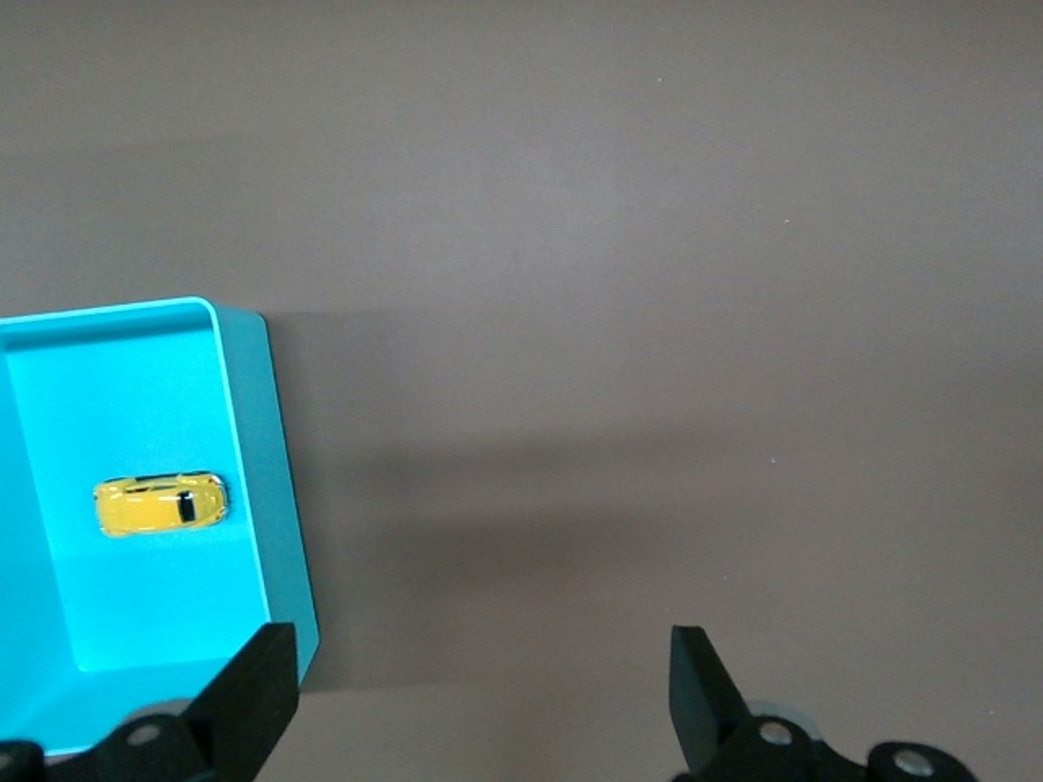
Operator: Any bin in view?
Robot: yes
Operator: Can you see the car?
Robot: yes
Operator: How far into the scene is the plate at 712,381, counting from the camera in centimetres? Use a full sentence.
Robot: I can't see the plate here.
